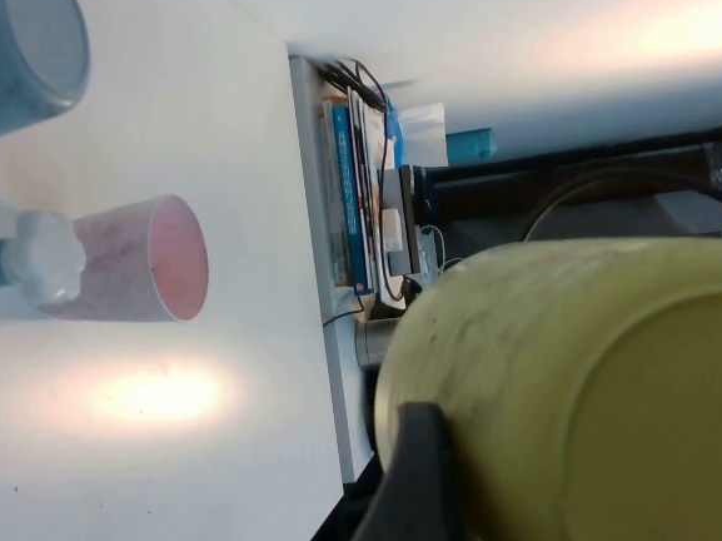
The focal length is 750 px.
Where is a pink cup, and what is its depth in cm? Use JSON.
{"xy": [145, 274], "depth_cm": 44.2}
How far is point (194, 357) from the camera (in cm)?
68.1
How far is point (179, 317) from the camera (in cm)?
46.8
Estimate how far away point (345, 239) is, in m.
1.365
